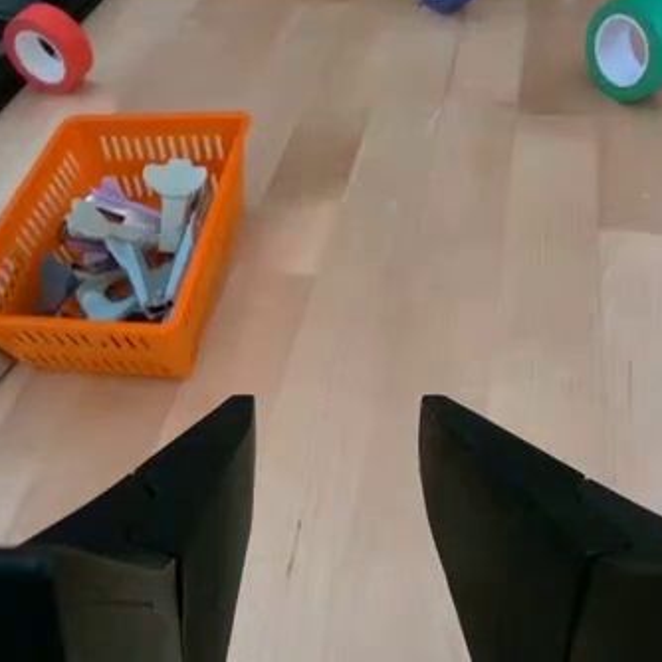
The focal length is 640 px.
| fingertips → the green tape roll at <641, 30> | 38cm |
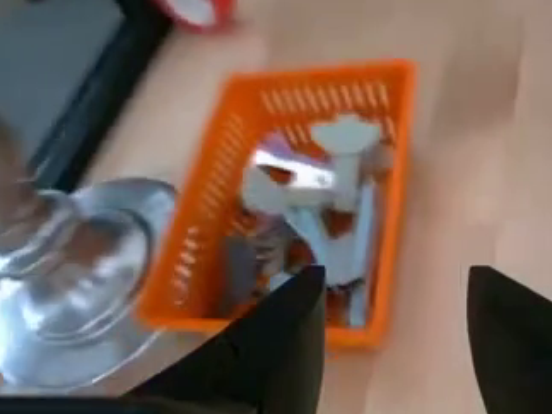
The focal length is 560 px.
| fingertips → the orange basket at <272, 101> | 23cm |
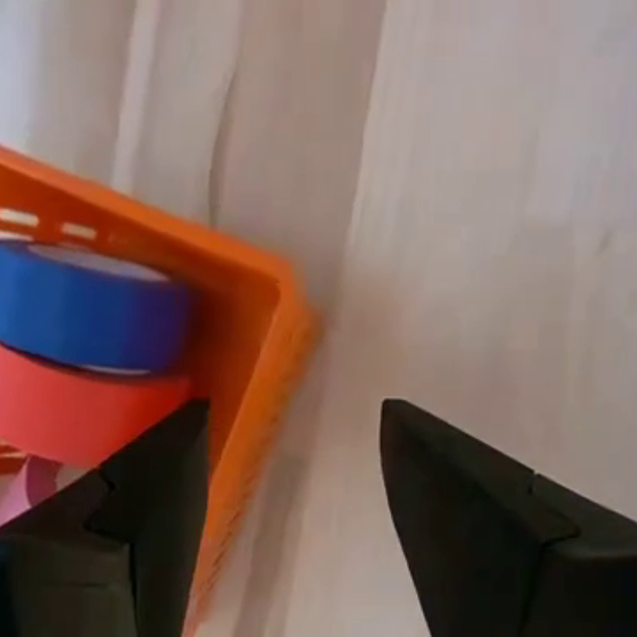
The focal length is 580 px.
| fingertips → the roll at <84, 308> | 7cm |
